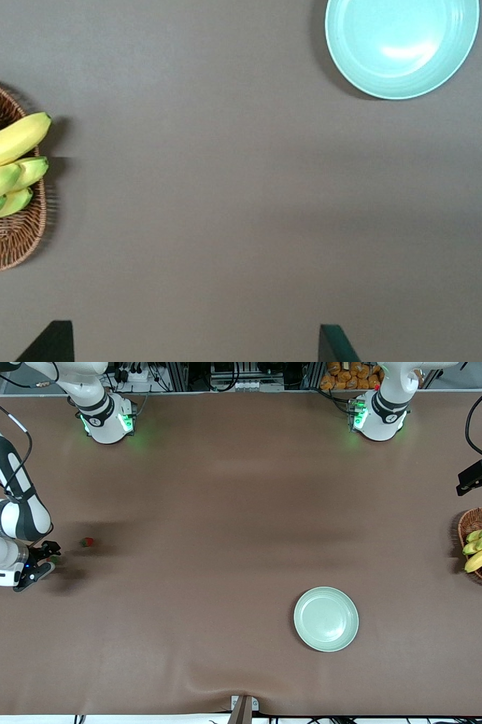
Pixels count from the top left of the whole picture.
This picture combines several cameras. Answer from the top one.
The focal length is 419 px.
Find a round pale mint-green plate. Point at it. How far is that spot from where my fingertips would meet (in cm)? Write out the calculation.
Where the fingertips would meet: pixel (196, 347), depth ≈ 16.4 cm
Round pale mint-green plate: pixel (403, 18), depth ≈ 55.1 cm
Forward = object depth - fingertip depth = 55.1 - 16.4 = 38.7 cm
Right of the fingertips ≈ 25.0 cm
Down from the fingertips ≈ -29.1 cm
Total distance = sqrt(forward^2 + right^2 + down^2) = sqrt(38.7^2 + 25.0^2 + (-29.1)^2) = 54.5 cm
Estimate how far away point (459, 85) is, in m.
0.574
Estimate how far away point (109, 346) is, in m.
0.662
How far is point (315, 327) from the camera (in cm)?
65.2
